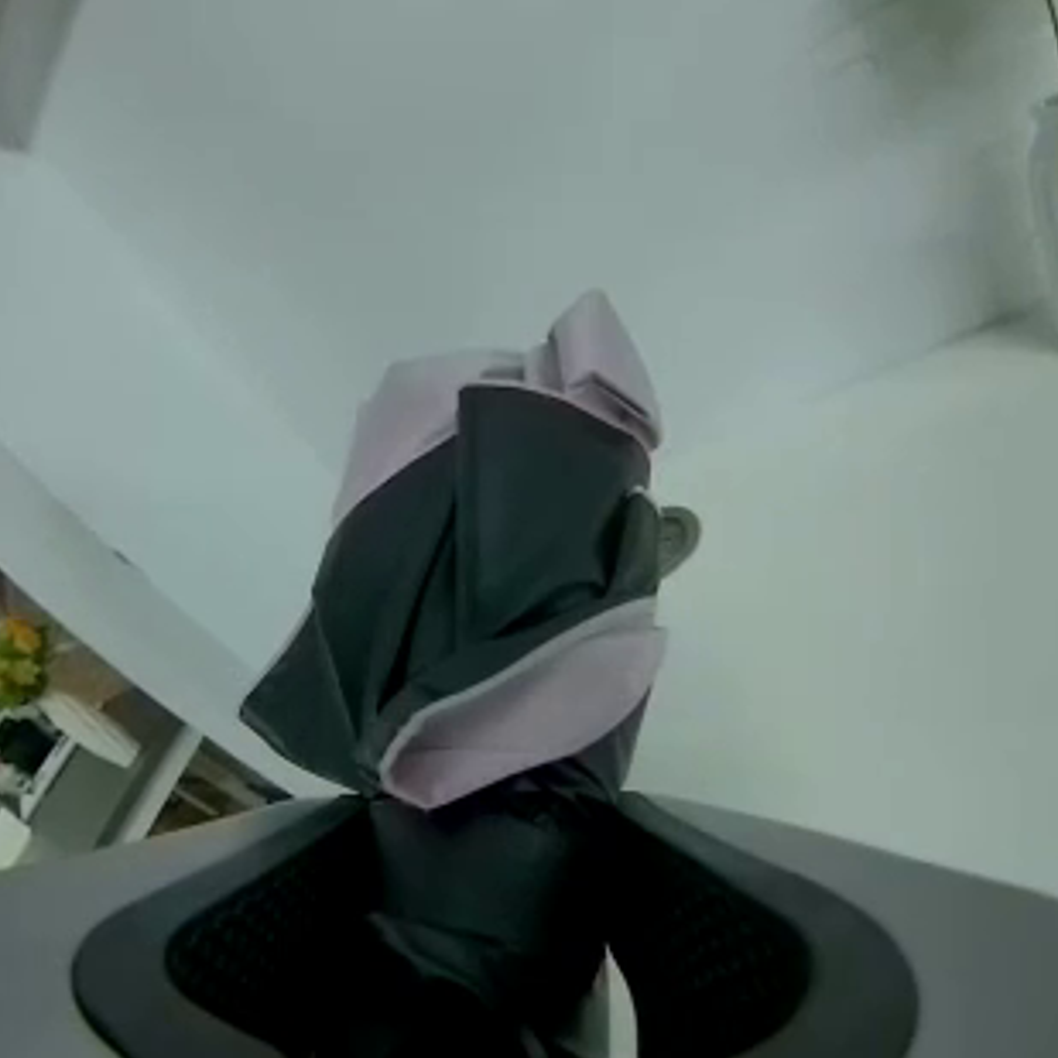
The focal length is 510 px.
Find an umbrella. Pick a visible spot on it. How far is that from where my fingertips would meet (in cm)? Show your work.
Where the fingertips would meet: pixel (450, 783), depth ≈ 10.7 cm
Umbrella: pixel (484, 576), depth ≈ 9.9 cm
Forward = object depth - fingertip depth = 9.9 - 10.7 = -0.8 cm
Right of the fingertips ≈ 0.7 cm
Down from the fingertips ≈ -4.6 cm
Straight-line distance = √(forward² + right² + down²) = √((-0.8)² + 0.7² + (-4.6)²) = 4.7 cm
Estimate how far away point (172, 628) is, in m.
0.386
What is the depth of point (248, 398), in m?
0.435
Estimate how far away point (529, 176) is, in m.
0.254
